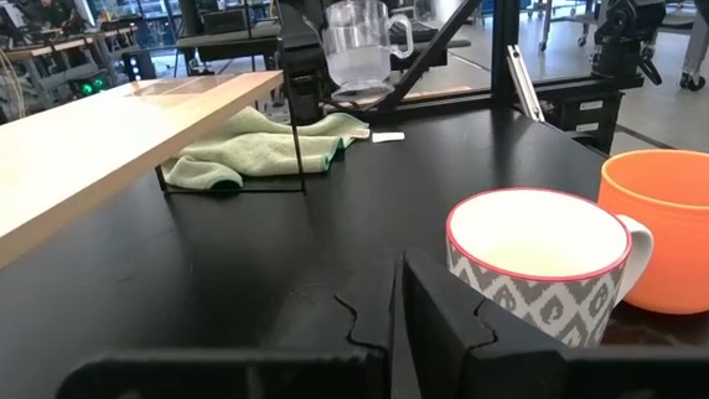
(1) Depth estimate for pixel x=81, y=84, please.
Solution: Its depth is about 437.5 cm.
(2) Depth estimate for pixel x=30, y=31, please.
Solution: Its depth is about 379.8 cm.
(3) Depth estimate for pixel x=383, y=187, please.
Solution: Its depth is about 48.7 cm.
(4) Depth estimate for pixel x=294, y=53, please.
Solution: Its depth is about 66.2 cm.
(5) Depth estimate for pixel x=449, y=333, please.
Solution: Its depth is about 6.6 cm.
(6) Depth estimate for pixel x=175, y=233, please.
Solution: Its depth is about 44.6 cm.
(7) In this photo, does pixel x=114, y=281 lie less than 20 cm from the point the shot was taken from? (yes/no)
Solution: no
